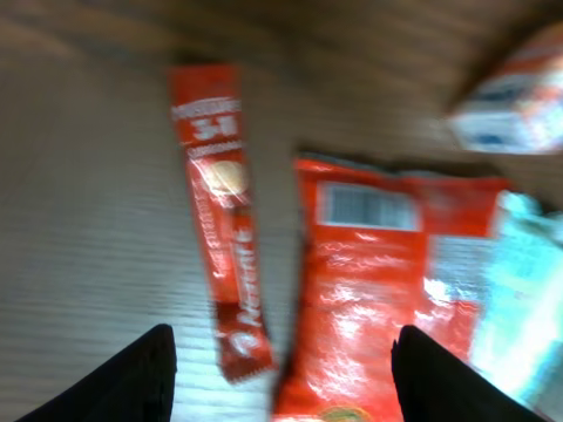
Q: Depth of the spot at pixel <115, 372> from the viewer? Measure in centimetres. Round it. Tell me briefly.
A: Depth: 7 cm.
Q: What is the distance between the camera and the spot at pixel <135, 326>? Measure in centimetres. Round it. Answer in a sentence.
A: It's 19 cm away.
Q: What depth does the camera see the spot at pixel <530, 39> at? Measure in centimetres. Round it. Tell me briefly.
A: Somewhere near 20 cm.
